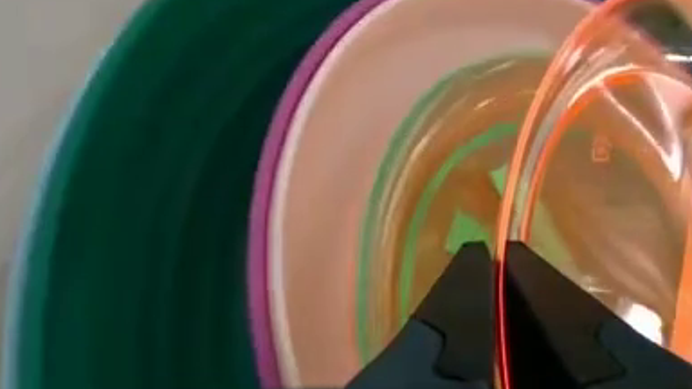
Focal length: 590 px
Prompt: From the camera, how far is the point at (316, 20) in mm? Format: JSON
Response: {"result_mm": 148}

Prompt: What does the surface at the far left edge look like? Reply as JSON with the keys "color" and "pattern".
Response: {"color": "light grey", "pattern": "plain"}

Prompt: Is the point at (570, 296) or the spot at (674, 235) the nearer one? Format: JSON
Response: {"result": "point at (570, 296)"}

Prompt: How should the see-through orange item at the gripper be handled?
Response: Hold it gently by the rim so that it doesn't slip or get squeezed out of shape.

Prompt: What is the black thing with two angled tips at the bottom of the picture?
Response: It is the gripper, with its two dark fingers closed on a rim.

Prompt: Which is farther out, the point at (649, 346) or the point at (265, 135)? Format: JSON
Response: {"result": "point at (265, 135)"}

